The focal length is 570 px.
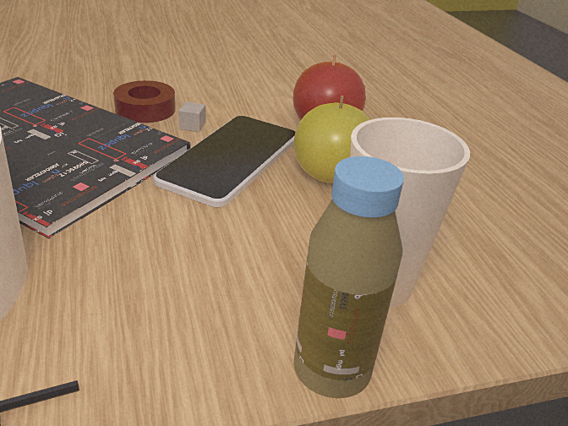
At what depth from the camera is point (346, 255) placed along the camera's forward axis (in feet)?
0.835

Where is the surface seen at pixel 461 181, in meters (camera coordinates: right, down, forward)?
(0.154, -0.028, 0.504)

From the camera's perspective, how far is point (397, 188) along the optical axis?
24.4 cm

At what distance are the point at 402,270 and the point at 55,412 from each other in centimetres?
20.7

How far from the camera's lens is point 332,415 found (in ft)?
0.978

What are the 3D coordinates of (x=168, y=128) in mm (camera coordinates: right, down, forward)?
(-111, -82, 545)

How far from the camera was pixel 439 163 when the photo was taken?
1.142 ft

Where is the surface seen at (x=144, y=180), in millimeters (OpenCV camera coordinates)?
(-115, -27, 465)

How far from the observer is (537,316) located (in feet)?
1.218

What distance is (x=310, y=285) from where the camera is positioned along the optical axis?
27.6 cm

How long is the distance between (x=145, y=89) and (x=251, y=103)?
4.35 inches

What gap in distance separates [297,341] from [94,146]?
10.79 inches

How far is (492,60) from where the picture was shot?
0.770 meters

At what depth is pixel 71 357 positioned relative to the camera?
1.026ft

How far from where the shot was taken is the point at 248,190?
466 millimetres
